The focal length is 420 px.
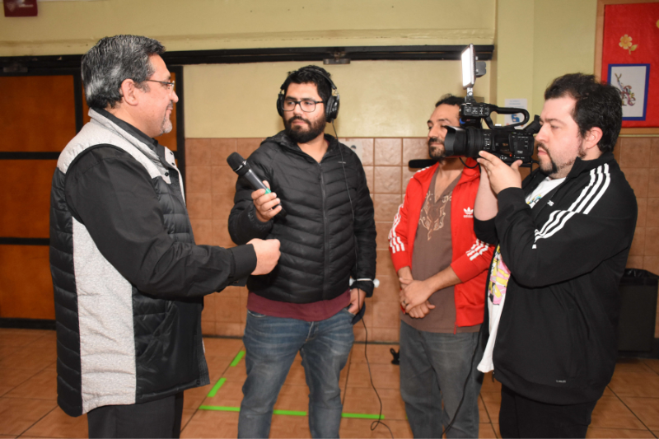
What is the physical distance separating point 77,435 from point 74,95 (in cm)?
265

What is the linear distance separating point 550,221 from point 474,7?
2.55 metres

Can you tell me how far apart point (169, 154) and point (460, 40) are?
2.63m

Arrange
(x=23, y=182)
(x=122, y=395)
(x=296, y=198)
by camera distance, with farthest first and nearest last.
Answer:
(x=23, y=182)
(x=296, y=198)
(x=122, y=395)

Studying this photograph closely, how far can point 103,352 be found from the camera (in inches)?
45.8

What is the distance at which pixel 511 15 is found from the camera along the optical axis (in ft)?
10.0

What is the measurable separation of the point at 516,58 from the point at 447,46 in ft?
1.67

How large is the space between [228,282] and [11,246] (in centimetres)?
355

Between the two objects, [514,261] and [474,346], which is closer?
[514,261]

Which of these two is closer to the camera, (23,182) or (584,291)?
(584,291)

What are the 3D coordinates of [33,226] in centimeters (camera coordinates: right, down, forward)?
(-261, 7, 370)

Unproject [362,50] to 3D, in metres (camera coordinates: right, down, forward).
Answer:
(0.26, -1.31, 3.24)

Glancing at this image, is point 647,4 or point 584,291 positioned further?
point 647,4

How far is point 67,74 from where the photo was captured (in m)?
3.51

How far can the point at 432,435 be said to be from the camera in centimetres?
193

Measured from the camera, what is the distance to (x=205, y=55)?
11.0 ft

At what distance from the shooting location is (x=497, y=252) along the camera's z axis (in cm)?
153

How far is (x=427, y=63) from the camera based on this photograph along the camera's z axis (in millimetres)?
3312

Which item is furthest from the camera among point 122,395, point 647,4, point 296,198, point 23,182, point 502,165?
point 23,182

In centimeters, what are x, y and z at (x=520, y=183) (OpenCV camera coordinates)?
(63, -12, 139)

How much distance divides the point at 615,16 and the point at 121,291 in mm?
3682

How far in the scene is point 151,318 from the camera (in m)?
1.20

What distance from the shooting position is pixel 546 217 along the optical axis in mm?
1312
